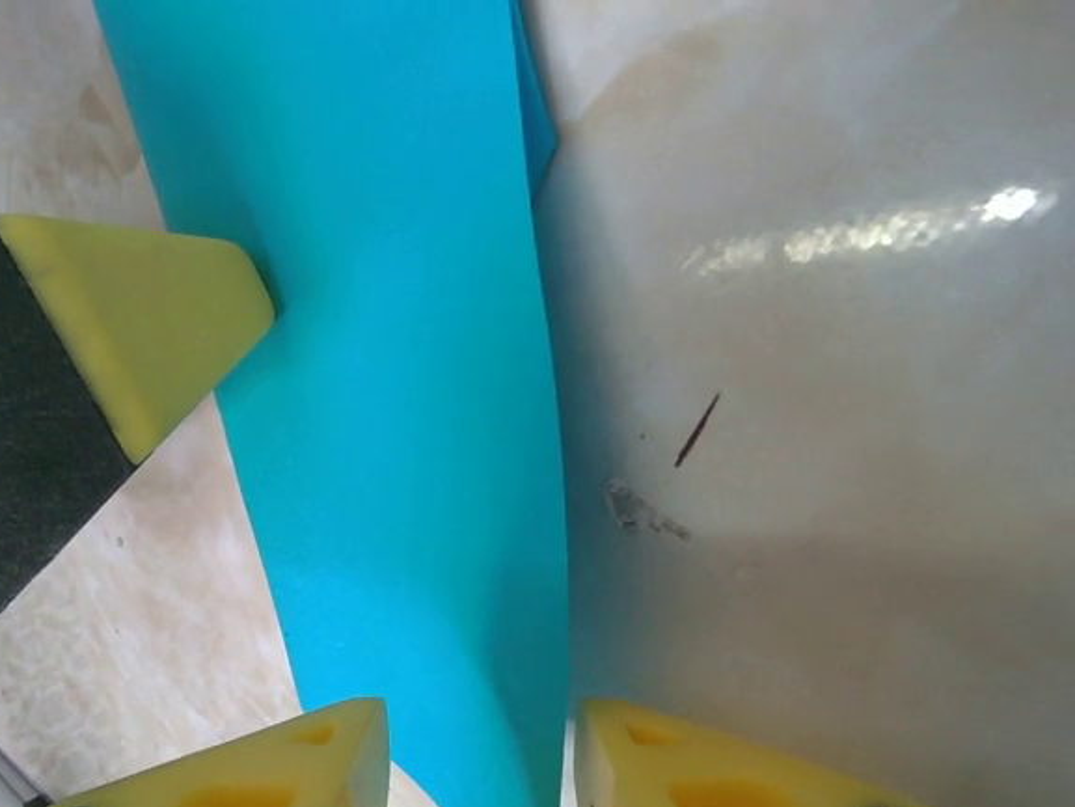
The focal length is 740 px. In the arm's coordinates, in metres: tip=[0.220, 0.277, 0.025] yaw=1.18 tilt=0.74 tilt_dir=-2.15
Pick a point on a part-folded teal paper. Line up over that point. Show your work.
Part-folded teal paper: pixel (340, 138)
Where the gripper would land: (556, 677)
Gap right in the image ≈ -0.039 m
Gap up in the image ≈ 0.073 m
Image right, in the arm's axes = (cos(yaw), sin(yaw)) = (cos(1.18), sin(1.18)) = (0.381, 0.925)
Image up, in the arm's axes = (-sin(yaw), cos(yaw)) = (-0.925, 0.381)
Move = gap right · image right + gap up · image up = -0.039 · (0.381, 0.925) + 0.073 · (-0.925, 0.381) = (-0.082, -0.008) m
New position = tip + move = (0.220, 0.277) + (-0.082, -0.008) = (0.138, 0.269) m
Length of the move = √((-0.082)² + (-0.008)²) = 0.082 m
Lined up before moving (within 0.02 m)? 0.082 ≥ 0.02, so no
